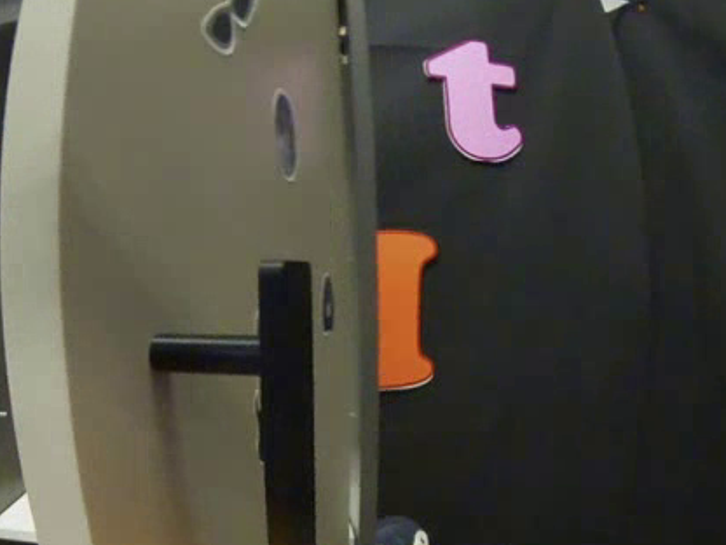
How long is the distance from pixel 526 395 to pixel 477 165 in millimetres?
485

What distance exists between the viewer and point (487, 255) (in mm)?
1007

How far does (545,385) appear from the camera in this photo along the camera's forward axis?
1.002 m

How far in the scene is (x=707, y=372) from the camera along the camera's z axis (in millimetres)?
924

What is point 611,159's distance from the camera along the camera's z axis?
104.8 cm

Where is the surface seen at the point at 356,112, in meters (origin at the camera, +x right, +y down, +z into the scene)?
(-0.002, -0.145, 0.437)

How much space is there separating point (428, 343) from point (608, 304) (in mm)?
366

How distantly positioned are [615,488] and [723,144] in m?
0.797

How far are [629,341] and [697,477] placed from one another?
0.339 m

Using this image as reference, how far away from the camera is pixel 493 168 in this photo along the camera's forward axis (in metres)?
1.021

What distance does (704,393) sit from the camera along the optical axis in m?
0.924

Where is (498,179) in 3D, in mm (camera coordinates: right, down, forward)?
(250, -198, 1020)

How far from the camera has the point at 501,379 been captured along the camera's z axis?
3.263 ft

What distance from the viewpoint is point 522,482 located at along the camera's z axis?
0.986 meters
